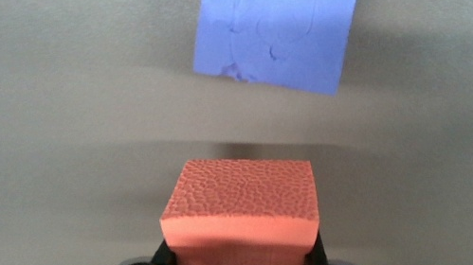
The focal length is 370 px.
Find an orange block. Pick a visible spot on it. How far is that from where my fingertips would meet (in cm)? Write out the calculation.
Where the fingertips would meet: pixel (245, 255), depth ≈ 16.4 cm
Orange block: pixel (239, 221), depth ≈ 13.2 cm
Ahead = object depth - fingertip depth = 13.2 - 16.4 = -3.2 cm
Right of the fingertips ≈ 0.0 cm
Down from the fingertips ≈ -2.4 cm
Straight-line distance = √(ahead² + right² + down²) = √((-3.2)² + 0.0² + (-2.4)²) = 4.0 cm
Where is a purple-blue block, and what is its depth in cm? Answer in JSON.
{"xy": [277, 8], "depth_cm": 14.6}
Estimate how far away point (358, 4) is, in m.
0.204
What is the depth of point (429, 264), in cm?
24.7
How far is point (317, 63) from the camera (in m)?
0.152
